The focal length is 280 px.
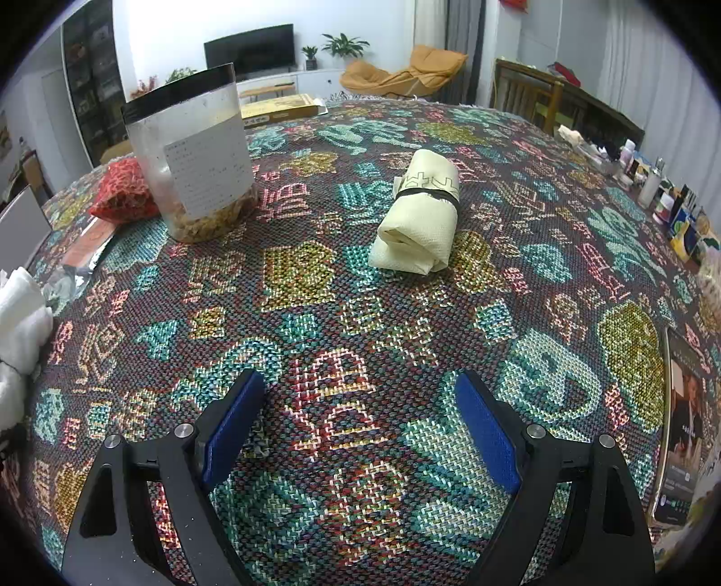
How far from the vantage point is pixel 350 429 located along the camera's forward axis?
0.355 ft

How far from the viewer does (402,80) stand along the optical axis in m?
1.35

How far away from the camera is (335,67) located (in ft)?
6.68

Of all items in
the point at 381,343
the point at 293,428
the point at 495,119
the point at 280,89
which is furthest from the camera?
the point at 280,89

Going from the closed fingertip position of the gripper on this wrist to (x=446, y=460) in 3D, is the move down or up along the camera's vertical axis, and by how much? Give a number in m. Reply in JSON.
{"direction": "down", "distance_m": 0.030}

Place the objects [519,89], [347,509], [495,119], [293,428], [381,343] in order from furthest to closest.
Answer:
1. [519,89]
2. [495,119]
3. [381,343]
4. [293,428]
5. [347,509]

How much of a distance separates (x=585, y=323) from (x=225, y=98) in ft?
0.91

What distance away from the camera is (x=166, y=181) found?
0.469 ft

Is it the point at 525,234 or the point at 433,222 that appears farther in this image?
the point at 525,234

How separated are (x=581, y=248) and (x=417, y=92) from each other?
1.88 metres

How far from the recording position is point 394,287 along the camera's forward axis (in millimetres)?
156

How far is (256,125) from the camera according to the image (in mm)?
365

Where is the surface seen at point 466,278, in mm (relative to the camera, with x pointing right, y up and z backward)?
(65, 12, -158)

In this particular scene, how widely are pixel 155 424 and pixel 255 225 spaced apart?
0.499 feet

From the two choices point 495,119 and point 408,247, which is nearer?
point 408,247

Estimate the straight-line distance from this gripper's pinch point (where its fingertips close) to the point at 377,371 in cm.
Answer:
1.0

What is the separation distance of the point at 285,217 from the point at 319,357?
0.12 meters

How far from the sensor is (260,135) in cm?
32.9

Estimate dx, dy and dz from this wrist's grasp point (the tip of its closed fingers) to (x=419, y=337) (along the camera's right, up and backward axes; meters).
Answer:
(0.030, 0.017, -0.005)

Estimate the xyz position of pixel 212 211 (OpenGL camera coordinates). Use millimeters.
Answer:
(-103, 62, -173)

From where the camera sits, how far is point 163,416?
0.11 m

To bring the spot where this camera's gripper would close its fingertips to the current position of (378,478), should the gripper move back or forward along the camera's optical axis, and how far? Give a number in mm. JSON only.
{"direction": "back", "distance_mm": 35}

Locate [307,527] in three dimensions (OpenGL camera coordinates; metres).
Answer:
(-0.019, -0.090, -0.081)

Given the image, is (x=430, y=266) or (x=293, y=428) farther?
(x=430, y=266)

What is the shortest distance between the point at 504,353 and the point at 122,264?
289 mm

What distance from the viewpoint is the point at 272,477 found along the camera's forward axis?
94 mm

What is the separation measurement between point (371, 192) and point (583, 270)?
188 millimetres
